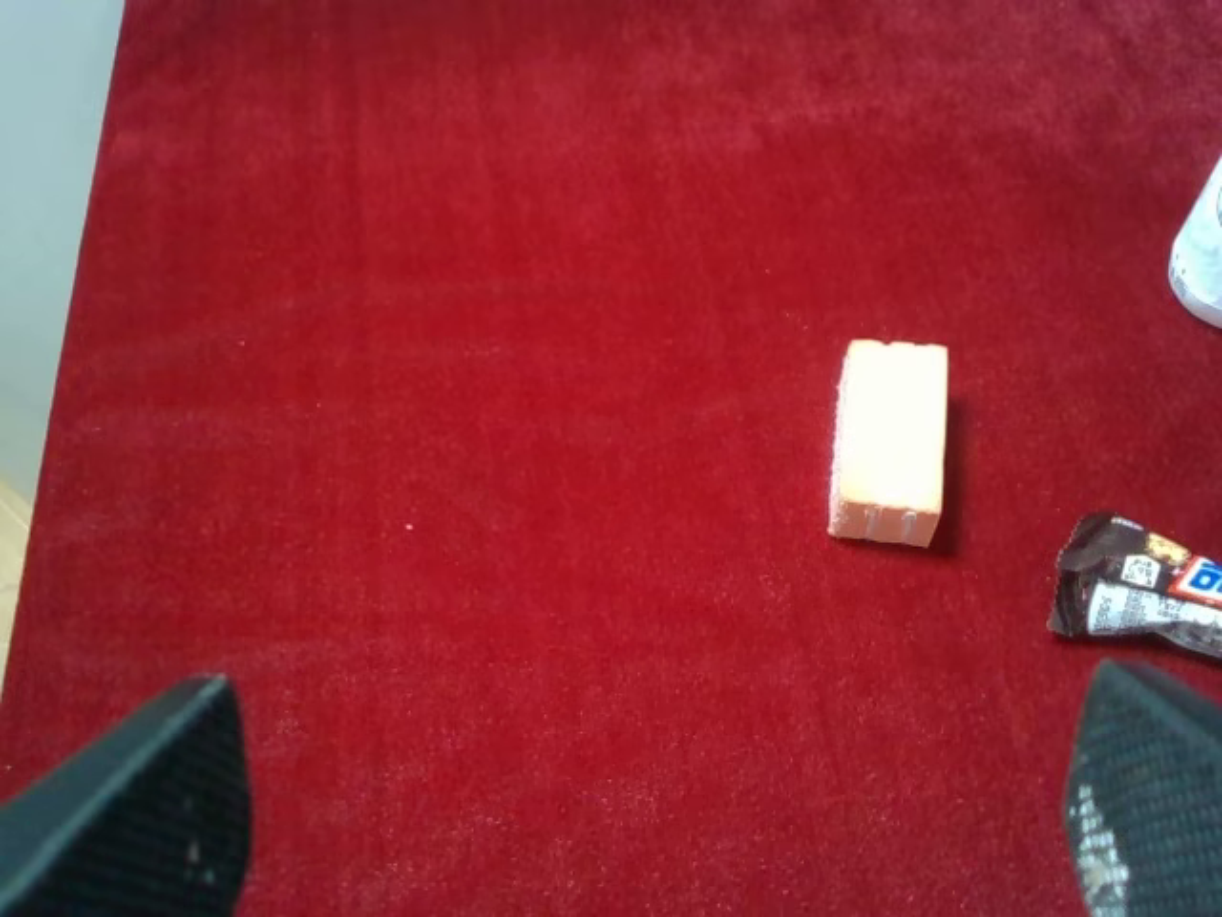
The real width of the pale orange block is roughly 1.4 in.
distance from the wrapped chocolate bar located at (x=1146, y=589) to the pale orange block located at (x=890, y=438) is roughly 3.5 in
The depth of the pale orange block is 15.1 in.
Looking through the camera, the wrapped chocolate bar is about 14.0 in away.
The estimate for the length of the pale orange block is 2.7 in.
